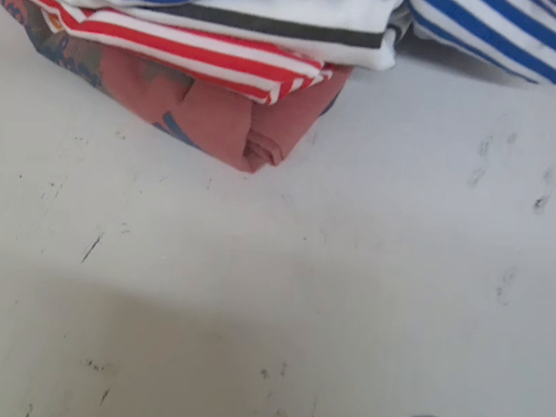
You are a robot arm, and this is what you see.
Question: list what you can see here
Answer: folded striped and patterned fabrics, a scuffed white surface

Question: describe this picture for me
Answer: some folded fabrics, a few with stripes, sit at the top of the view on a white surface with dark scuff marks.

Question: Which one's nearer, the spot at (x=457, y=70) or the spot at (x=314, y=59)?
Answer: Pretty sure it's the spot at (x=314, y=59).

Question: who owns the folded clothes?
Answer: can't tell from the photo

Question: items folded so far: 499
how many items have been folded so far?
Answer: 499 items have been folded so far.

